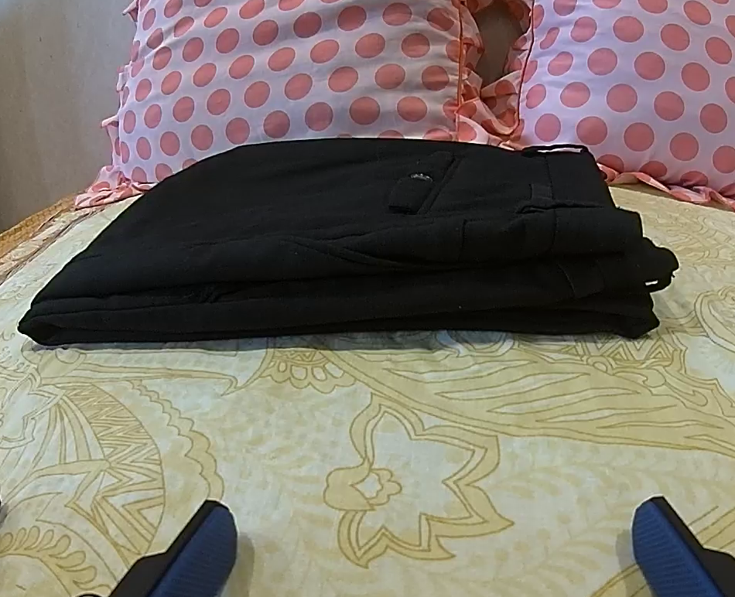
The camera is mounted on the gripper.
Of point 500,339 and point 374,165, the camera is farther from point 374,165.
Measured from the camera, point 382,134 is 45 cm away.
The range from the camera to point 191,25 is 46 cm.
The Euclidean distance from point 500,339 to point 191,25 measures 51 cm.
